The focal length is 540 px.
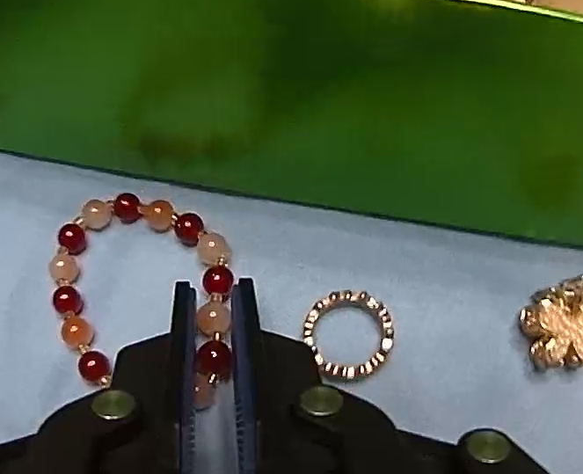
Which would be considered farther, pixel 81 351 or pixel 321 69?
pixel 81 351

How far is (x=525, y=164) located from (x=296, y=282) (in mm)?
63

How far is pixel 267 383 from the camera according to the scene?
0.301 feet

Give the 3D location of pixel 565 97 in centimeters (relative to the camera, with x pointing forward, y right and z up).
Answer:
(9.3, 5.4, 2.5)

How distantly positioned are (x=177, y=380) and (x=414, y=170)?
0.232ft

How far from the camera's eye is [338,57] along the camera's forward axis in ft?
0.32

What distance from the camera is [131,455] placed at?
0.07m

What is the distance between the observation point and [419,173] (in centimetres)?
12.4

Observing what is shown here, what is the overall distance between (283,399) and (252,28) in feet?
0.22

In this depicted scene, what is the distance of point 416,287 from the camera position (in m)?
0.14

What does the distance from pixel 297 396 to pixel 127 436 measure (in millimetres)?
28

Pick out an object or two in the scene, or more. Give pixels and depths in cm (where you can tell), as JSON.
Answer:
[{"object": "ring", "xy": [350, 334]}, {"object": "green box", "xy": [359, 98], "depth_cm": 10.6}, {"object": "red-and-cream bead bracelet", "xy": [140, 286]}]

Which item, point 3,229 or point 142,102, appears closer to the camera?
point 142,102

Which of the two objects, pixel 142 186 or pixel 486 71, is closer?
pixel 486 71

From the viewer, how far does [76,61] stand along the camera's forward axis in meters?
0.11

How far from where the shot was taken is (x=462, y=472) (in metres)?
0.07

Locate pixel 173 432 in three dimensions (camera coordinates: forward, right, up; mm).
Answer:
(80, -17, -31)

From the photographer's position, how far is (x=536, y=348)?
0.398 feet
